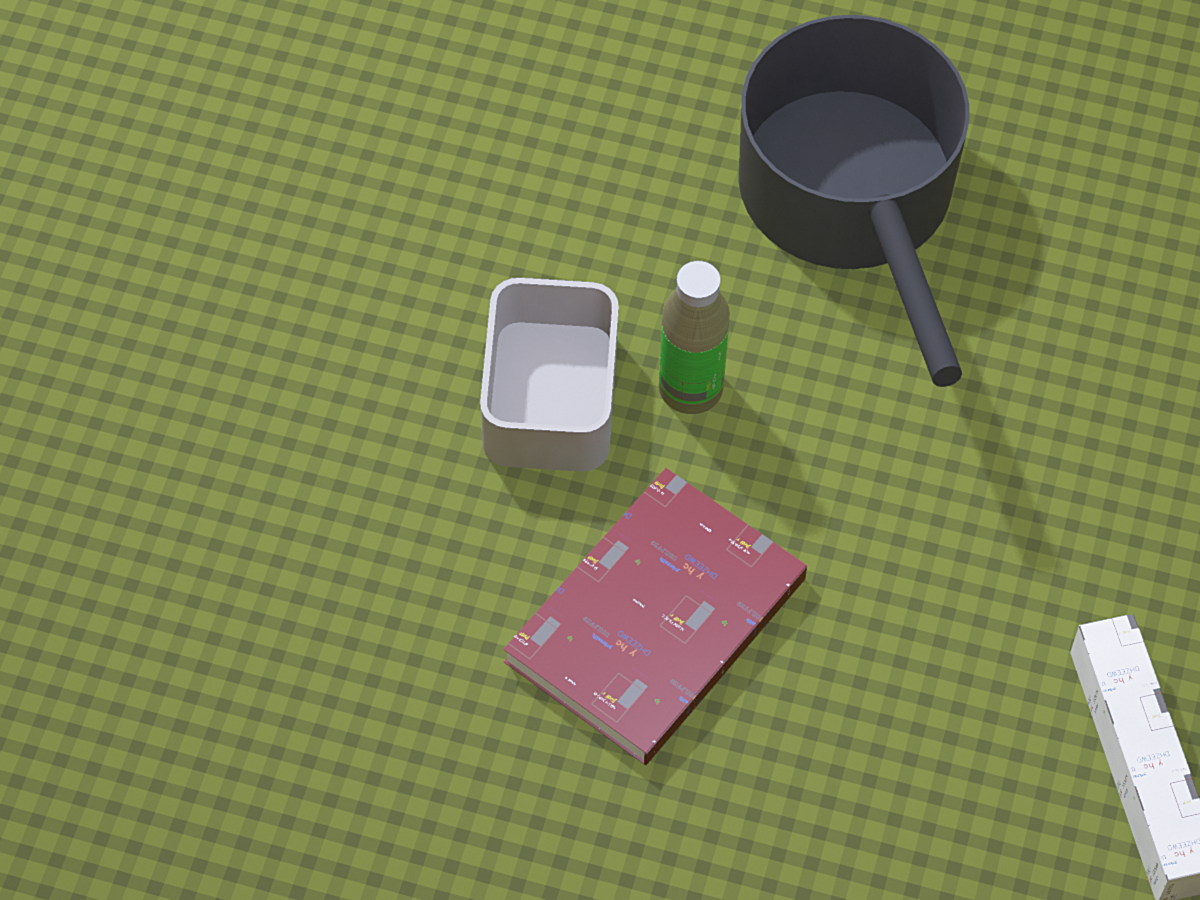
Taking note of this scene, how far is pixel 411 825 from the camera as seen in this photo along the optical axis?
2.17 meters

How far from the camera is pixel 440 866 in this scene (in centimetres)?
216.1

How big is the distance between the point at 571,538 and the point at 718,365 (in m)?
0.16

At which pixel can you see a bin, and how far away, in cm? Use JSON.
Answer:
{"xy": [549, 374], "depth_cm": 234.9}

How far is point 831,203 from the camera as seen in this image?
2323 millimetres

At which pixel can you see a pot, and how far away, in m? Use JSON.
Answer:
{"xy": [857, 155], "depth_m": 2.446}

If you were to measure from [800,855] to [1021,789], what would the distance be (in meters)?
0.16

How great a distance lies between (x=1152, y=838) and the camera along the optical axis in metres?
2.13

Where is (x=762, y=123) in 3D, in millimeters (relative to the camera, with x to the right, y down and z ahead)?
(126, -253, 2460)

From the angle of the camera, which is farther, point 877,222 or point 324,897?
point 877,222

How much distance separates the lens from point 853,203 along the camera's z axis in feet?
7.61

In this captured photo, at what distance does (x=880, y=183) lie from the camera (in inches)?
95.82

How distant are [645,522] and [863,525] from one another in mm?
160

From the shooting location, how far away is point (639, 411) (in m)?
2.34

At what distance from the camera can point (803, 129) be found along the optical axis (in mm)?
2458

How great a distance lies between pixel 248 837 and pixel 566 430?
1.197 ft

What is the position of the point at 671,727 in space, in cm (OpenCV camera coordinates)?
(4.9, 19.2, 219.6)
